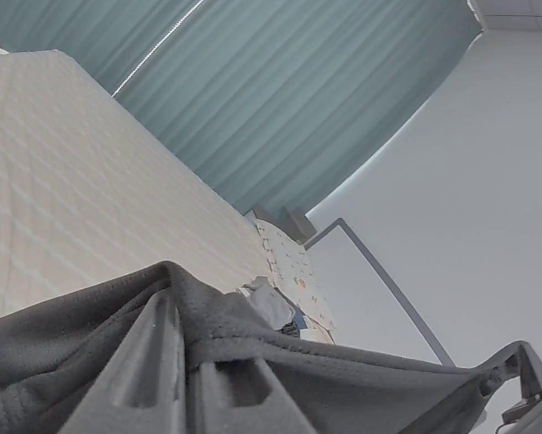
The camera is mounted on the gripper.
- Along the viewing direction, how far away is pixel [215, 235]?
- I'd say 4.3 ft.
- Ranking pixel [394, 50] and pixel [225, 58] by distance from the camera, which comes out farther?
- Pixel [394, 50] is the more distant one.
- what depth is pixel [284, 120] at
- The depth is 6.5 ft.
- Which one is more in the foreground, pixel [336, 132] or pixel [119, 126]?
- Pixel [119, 126] sits closer.
- Estimate the camera's range to pixel [390, 4].
- Approximately 5.7 ft.
- Pixel [225, 58] to pixel [215, 235], how far?
- Close to 3.7 ft.
